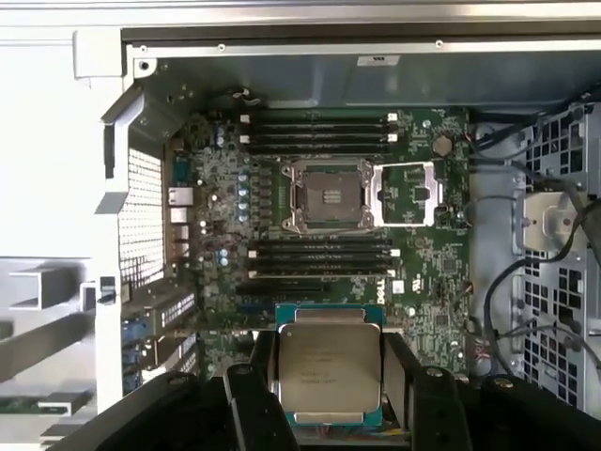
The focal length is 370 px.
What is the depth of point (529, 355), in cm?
38.5
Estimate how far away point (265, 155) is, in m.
0.384
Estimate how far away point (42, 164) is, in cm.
40.9
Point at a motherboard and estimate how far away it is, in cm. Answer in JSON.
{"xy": [320, 206], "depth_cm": 38.2}
